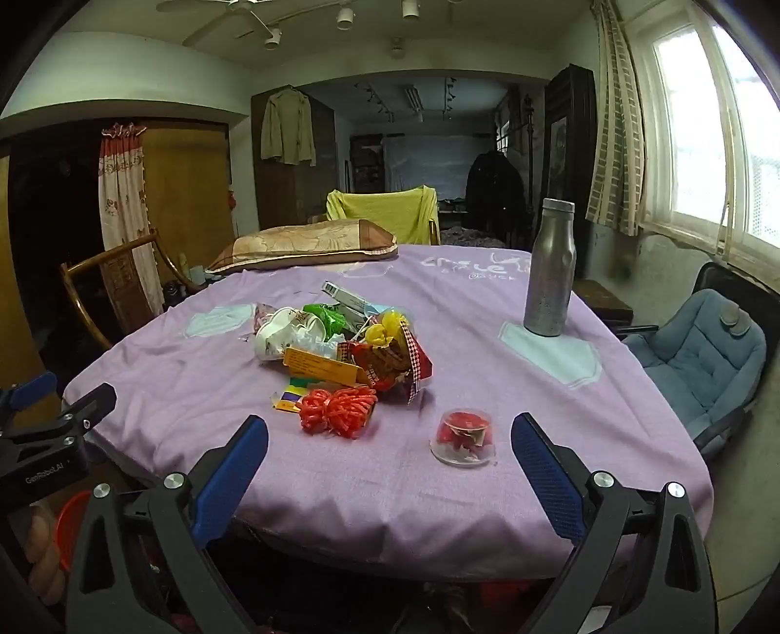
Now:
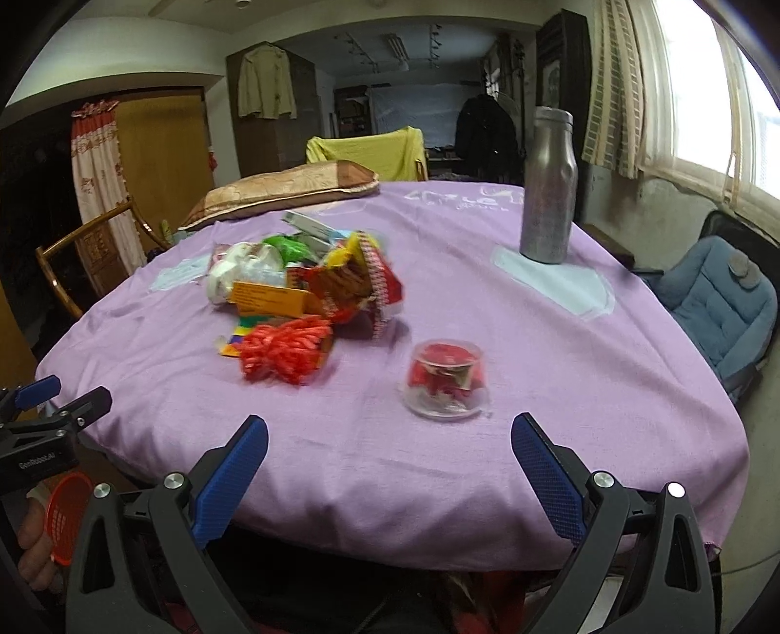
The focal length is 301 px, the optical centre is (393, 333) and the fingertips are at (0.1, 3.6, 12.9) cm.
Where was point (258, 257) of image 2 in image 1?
[306, 326]
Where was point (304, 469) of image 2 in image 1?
[364, 501]
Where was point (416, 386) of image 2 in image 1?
[443, 442]
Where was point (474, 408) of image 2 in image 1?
[484, 458]
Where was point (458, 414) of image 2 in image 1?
[473, 463]
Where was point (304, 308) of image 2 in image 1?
[356, 380]
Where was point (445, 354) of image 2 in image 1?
[465, 421]
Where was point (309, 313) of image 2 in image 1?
[359, 383]
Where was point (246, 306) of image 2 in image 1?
[298, 370]
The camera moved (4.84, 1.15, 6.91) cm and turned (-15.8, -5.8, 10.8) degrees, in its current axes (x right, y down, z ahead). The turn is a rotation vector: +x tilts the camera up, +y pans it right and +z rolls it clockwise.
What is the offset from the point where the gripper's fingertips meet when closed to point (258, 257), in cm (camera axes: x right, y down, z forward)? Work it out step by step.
Match in image 1: (306, 326)
Lens distortion: too large to triangulate
Depth ≈ 27.4 cm
Right of the camera ≈ -13.5 cm
Down from the camera ≈ -7.7 cm
From the fingertips = (right, down, depth) − fingertips = (-13.5, -7.7, 27.4) − (0.1, 3.6, 12.9) = (-13.6, -11.3, 14.5) cm
If I closed now, would that point be between the fingertips? no
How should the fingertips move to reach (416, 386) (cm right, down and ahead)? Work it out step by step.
Match in image 1: (443, 442)
Lens distortion: too large to triangulate
Depth ≈ 16.8 cm
Right of the camera = (x − centre x) × depth / focal length = (416 − 393) × 16.8 / 301 = 1.3 cm
Down from the camera = (y − centre y) × depth / focal length = (386 − 333) × 16.8 / 301 = 3.0 cm
From the fingertips = (right, down, depth) − fingertips = (1.3, 3.0, 16.8) − (0.1, 3.6, 12.9) = (1.2, -0.6, 3.9) cm
If I closed now, would that point be between the fingertips? no
